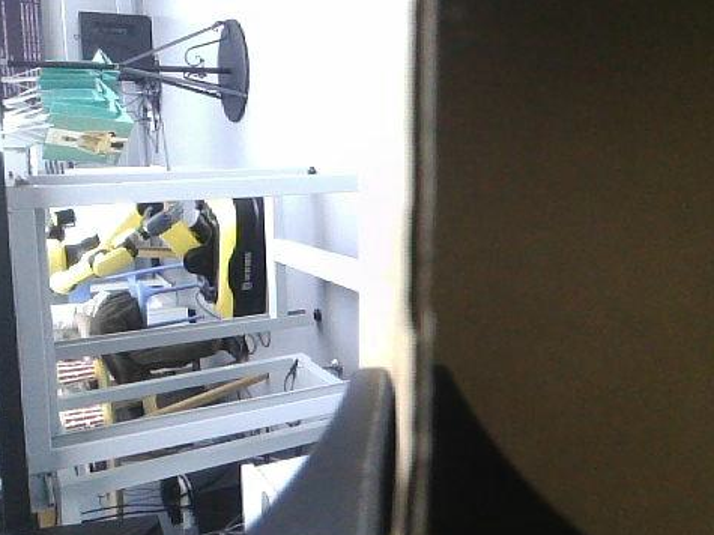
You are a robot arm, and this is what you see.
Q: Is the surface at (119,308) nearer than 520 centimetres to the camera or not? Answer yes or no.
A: yes
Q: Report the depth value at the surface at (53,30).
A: 363 centimetres
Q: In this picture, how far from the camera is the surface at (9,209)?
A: 122 centimetres
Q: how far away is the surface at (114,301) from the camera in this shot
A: 252 centimetres
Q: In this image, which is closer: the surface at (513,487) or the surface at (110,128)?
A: the surface at (513,487)
